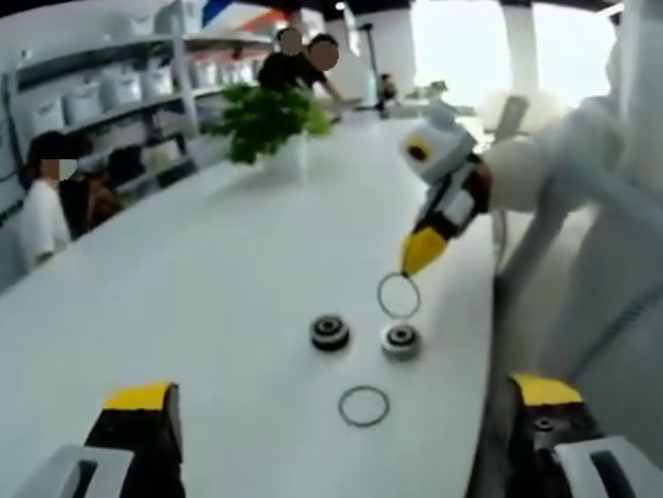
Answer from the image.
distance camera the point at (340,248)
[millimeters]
503
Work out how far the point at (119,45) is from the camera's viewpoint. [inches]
56.2
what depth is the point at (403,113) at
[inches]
106.5
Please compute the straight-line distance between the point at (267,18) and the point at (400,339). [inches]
176.9
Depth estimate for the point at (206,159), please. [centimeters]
132.4
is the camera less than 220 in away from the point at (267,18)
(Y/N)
Y
